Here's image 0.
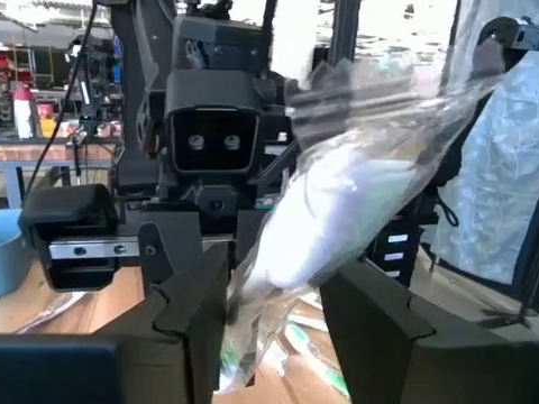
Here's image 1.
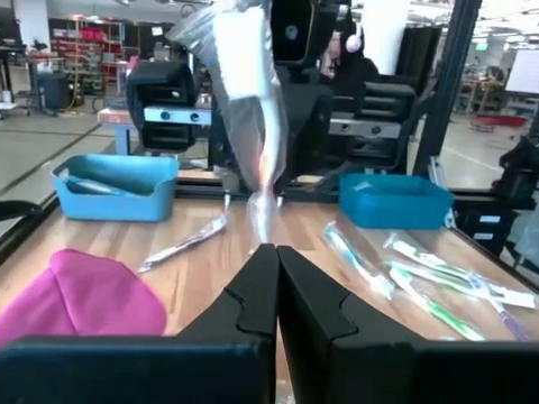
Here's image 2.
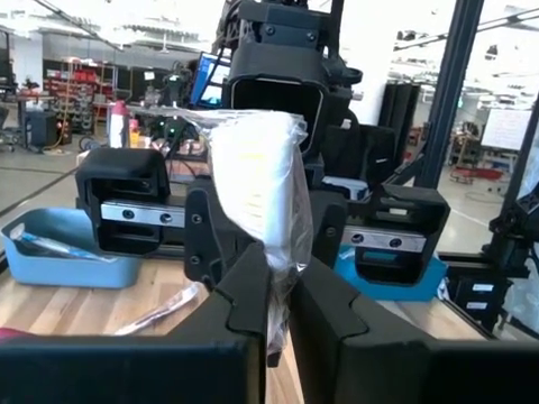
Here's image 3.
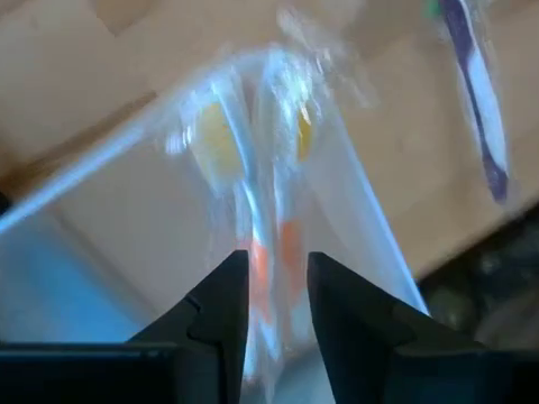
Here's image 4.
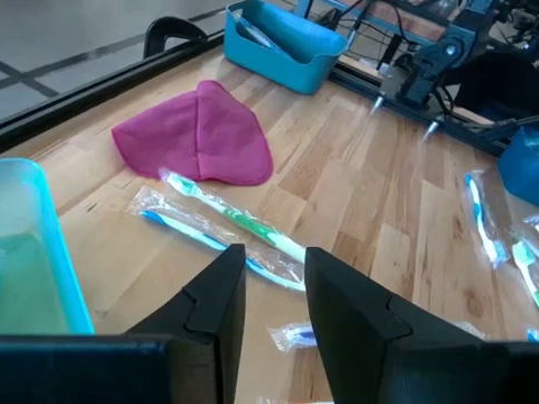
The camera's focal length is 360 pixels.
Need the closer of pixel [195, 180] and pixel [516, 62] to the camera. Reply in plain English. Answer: Looking at pixel [195, 180] and pixel [516, 62], the camera sits closer to pixel [195, 180].
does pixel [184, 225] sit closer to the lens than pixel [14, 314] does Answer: no
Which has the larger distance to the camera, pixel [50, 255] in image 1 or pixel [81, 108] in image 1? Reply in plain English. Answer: Of pixel [50, 255] in image 1 and pixel [81, 108] in image 1, the one with the larger depth is pixel [81, 108] in image 1.
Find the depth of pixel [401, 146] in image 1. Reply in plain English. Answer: The camera depth at pixel [401, 146] in image 1 is 10.0 inches.
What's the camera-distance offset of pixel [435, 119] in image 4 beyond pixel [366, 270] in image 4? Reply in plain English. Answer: Measured from the camera, pixel [435, 119] in image 4 sits behind pixel [366, 270] in image 4 by 12.3 inches.
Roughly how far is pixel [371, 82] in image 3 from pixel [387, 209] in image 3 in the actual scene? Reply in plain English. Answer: Pixel [371, 82] in image 3 and pixel [387, 209] in image 3 are 3.0 inches apart.
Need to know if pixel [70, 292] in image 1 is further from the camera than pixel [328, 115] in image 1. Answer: yes
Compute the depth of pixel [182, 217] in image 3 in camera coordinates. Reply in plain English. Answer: The estimated depth of pixel [182, 217] in image 3 from the camera is 7.3 inches.
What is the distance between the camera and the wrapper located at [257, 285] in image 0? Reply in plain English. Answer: The range from the camera to the wrapper located at [257, 285] in image 0 is 3.4 inches.
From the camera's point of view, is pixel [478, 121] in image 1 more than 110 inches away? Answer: yes
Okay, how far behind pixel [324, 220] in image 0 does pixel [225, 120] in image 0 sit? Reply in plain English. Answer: Behind pixel [324, 220] in image 0, at a greater camera distance, sits pixel [225, 120] in image 0, by 4.2 inches.
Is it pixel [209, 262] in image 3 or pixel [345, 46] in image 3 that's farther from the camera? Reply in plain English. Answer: Comparing how far pixel [209, 262] in image 3 and pixel [345, 46] in image 3 are from the camera, the farther is pixel [209, 262] in image 3.
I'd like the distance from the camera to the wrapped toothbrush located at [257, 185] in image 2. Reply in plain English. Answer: The wrapped toothbrush located at [257, 185] in image 2 sits 3.7 inches from the camera.
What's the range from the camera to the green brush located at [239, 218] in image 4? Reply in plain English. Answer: Along the camera's viewing axis, the green brush located at [239, 218] in image 4 is 13.9 inches out.
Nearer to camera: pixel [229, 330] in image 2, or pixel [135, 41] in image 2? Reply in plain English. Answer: From the camera's viewpoint, the closer of pixel [229, 330] in image 2 and pixel [135, 41] in image 2 is pixel [229, 330] in image 2.
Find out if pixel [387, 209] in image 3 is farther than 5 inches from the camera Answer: yes
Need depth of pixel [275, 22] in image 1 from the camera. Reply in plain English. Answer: The depth of pixel [275, 22] in image 1 is 9.0 inches.
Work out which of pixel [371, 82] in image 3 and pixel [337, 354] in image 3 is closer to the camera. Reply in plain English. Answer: Checking pixel [371, 82] in image 3 against pixel [337, 354] in image 3, the one with less depth is pixel [337, 354] in image 3.
